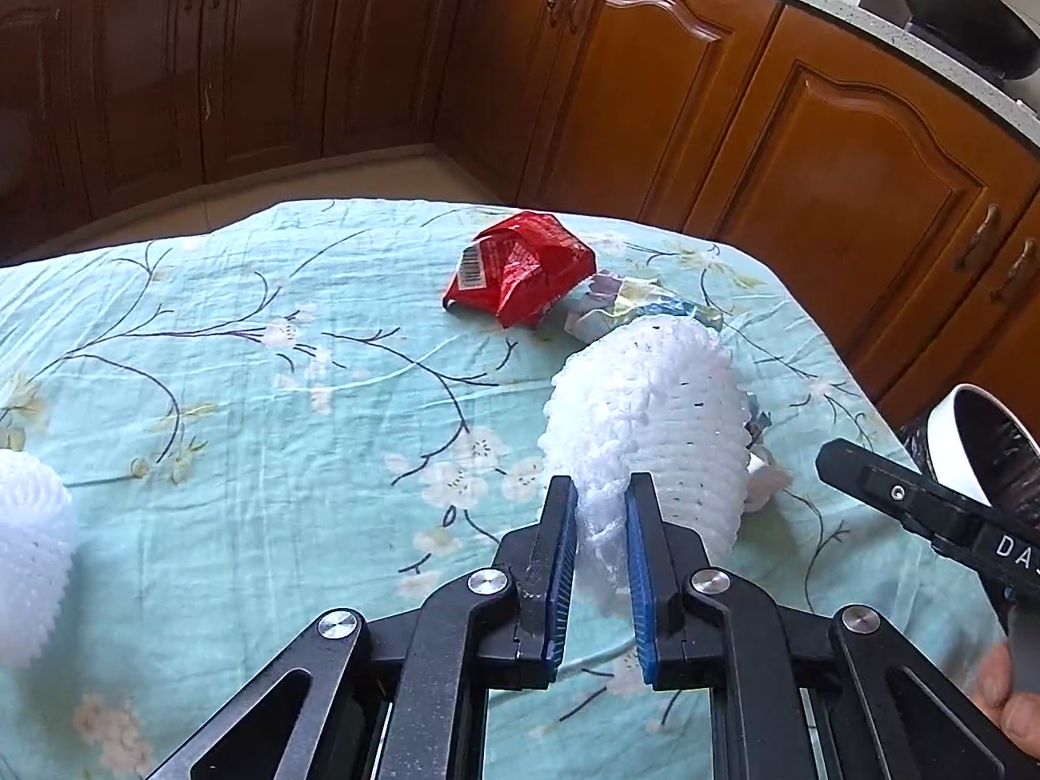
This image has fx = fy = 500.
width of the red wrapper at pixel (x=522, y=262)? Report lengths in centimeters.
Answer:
About 7 centimeters
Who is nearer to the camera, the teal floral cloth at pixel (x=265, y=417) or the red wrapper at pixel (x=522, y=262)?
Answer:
The teal floral cloth
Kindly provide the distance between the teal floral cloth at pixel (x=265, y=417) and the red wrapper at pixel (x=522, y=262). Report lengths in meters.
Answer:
About 0.15 meters
